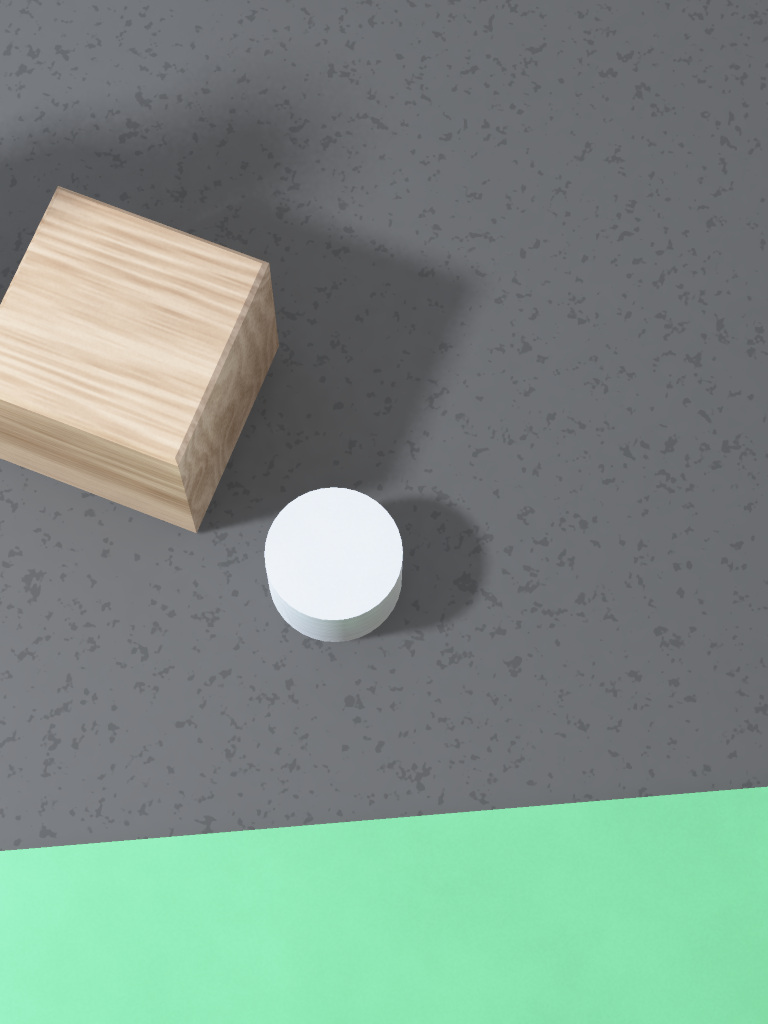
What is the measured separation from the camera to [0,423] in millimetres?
571

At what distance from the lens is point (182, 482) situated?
1.825 ft

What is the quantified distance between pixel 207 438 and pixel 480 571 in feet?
0.285

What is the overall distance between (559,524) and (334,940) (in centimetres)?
13.0

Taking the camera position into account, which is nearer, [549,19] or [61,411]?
[61,411]

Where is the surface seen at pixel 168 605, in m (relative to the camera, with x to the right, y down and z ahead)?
(-0.059, 0.026, 0.594)

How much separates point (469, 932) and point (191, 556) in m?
0.128

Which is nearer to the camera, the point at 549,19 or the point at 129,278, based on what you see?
the point at 129,278

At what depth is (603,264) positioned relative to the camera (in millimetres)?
625

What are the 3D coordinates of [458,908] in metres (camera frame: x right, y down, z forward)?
(0.020, 0.104, 0.567)

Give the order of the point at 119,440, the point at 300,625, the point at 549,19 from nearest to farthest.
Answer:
the point at 119,440 → the point at 300,625 → the point at 549,19

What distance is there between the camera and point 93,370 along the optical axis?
550 mm

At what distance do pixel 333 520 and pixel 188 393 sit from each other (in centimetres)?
5.6

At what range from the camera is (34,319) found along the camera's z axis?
21.83 inches

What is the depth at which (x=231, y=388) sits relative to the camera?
1.879ft

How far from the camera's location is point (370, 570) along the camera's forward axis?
0.572m

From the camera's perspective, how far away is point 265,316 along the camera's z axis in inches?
22.90
